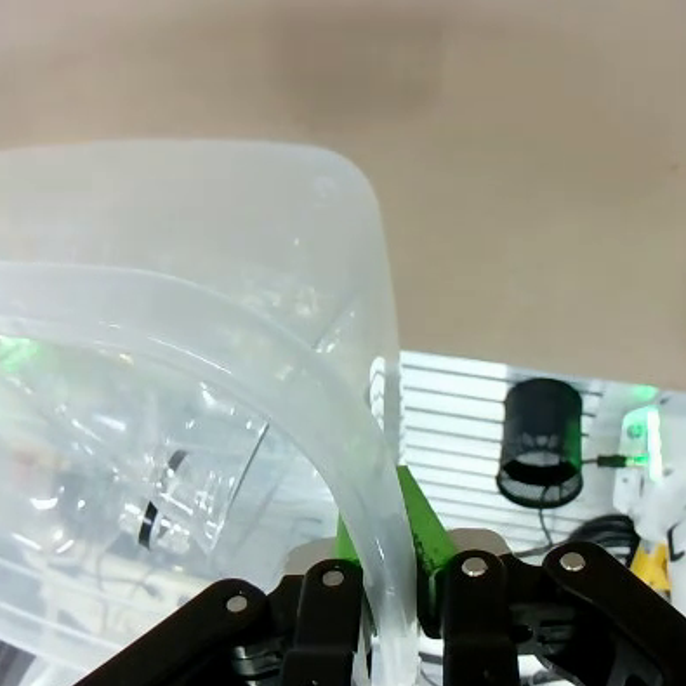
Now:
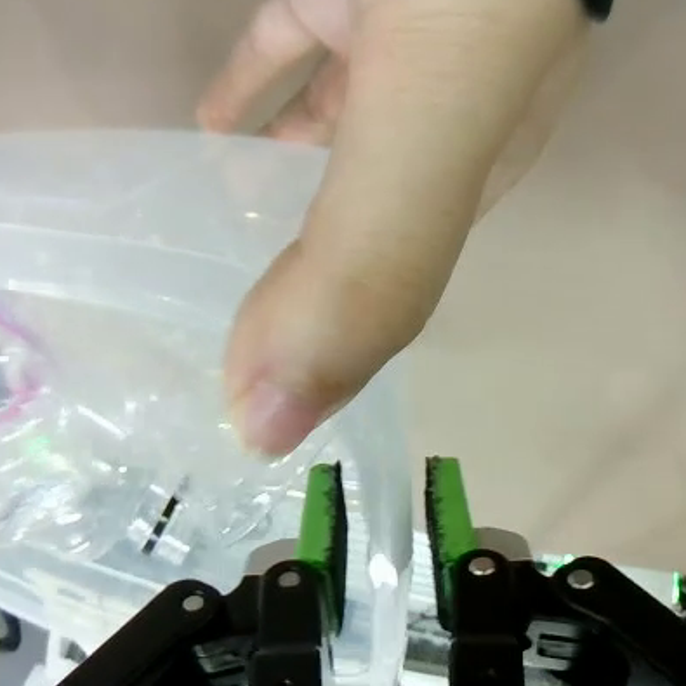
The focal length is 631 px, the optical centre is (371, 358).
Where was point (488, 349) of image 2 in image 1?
[532, 3]
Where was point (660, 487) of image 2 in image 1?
out of view
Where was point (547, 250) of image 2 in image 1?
out of view
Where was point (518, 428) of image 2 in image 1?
[587, 138]
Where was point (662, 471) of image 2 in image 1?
out of view
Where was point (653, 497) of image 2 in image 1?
out of view
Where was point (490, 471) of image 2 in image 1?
[556, 225]
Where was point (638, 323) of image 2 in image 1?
out of view
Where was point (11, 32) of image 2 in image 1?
out of view
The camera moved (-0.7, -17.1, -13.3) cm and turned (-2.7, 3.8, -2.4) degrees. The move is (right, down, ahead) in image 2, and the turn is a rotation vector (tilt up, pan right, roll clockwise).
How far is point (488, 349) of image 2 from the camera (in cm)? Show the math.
Same point in image 1: (532, 3)
Lens distortion: too large to triangulate
Depth ~ 38.9 cm
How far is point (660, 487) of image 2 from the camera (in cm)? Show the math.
Same point in image 1: out of view, so can't triangulate
Depth ~ 44.9 cm
